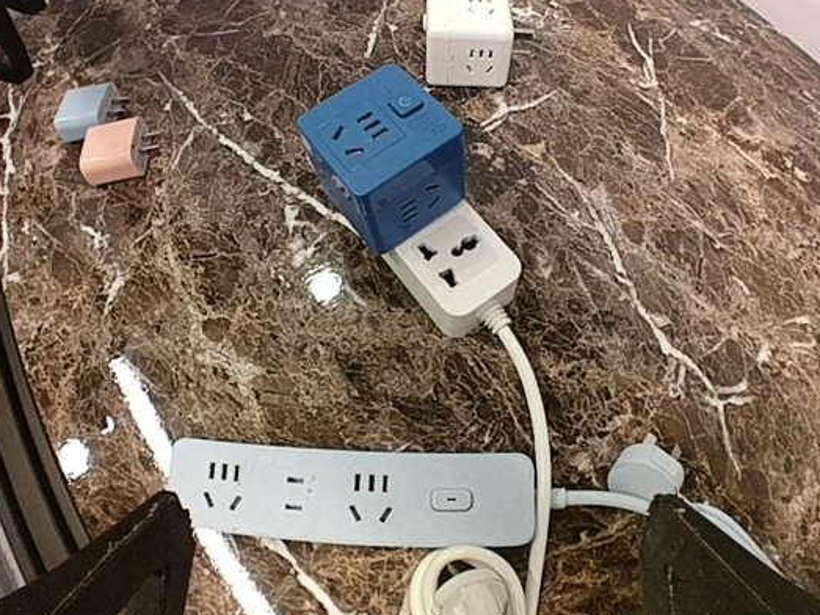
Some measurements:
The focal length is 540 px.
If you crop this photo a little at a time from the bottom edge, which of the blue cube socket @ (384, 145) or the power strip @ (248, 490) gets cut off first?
the power strip
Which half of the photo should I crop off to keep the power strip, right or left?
right
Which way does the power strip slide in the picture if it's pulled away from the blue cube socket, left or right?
left
